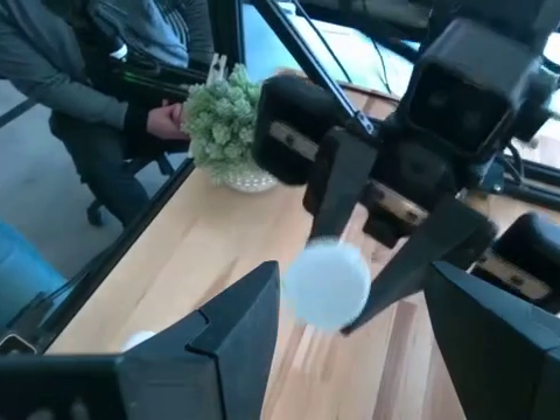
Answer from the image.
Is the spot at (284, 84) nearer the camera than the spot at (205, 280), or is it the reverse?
the spot at (284, 84)

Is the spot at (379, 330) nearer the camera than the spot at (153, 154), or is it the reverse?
the spot at (379, 330)

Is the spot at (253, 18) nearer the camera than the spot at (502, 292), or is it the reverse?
the spot at (502, 292)

